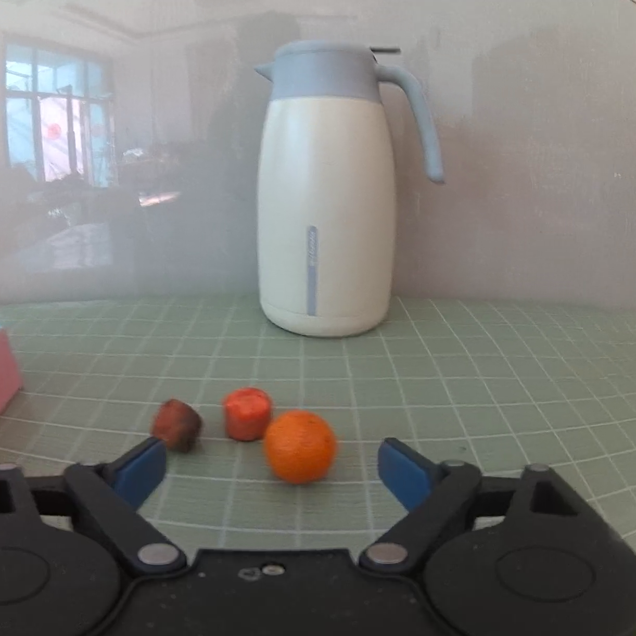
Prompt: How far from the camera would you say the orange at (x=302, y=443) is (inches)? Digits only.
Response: 7.5

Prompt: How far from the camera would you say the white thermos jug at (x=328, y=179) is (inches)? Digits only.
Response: 11.3

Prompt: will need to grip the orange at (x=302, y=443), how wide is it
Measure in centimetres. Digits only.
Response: 3.7

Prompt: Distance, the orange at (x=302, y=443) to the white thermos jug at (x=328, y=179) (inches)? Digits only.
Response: 8.2

